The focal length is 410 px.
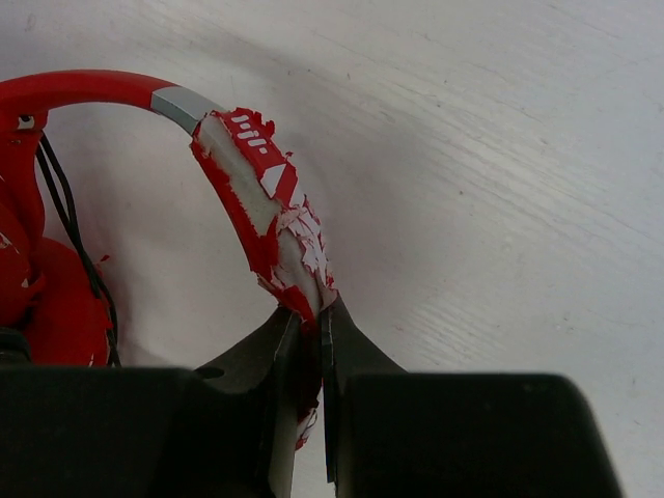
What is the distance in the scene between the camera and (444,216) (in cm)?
17.6

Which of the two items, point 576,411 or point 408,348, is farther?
point 408,348

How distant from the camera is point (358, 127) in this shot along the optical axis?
0.172m

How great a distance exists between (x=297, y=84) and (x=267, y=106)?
16 mm

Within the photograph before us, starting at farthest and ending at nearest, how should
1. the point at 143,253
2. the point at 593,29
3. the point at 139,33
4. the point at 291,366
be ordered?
1. the point at 143,253
2. the point at 139,33
3. the point at 593,29
4. the point at 291,366

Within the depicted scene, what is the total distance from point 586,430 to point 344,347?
6.0 centimetres

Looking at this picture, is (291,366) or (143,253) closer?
(291,366)

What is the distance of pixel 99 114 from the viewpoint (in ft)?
0.614

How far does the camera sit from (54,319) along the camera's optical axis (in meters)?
0.157

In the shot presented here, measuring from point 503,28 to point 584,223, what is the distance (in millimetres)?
85

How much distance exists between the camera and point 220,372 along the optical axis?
7.3 cm

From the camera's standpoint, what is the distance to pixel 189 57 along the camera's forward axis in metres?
0.175

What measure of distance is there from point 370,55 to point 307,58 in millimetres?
26

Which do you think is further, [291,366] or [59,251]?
[59,251]

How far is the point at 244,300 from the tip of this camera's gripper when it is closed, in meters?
0.062

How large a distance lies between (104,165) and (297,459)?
6.69 inches

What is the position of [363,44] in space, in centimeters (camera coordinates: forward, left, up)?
(16.4, -1.3, 8.6)

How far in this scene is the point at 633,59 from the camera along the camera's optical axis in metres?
0.151

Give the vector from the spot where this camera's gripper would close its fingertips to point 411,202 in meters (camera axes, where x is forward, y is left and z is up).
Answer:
(0.027, -0.041, 0.039)

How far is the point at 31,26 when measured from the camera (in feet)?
0.597

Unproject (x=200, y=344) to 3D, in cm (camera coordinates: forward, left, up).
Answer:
(20.9, 6.8, -4.6)

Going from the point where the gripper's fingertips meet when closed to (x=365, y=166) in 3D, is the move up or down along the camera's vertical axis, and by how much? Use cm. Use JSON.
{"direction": "up", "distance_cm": 5.5}

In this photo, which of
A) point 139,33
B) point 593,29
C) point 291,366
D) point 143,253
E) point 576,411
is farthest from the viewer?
point 143,253

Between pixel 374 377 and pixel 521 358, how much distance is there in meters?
0.177

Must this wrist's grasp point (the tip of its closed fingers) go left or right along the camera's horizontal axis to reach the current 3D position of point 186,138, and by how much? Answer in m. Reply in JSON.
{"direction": "left", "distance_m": 0.060}

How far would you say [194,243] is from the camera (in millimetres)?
196

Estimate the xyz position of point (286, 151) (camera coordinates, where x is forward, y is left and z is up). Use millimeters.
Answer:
(178, 20, 45)
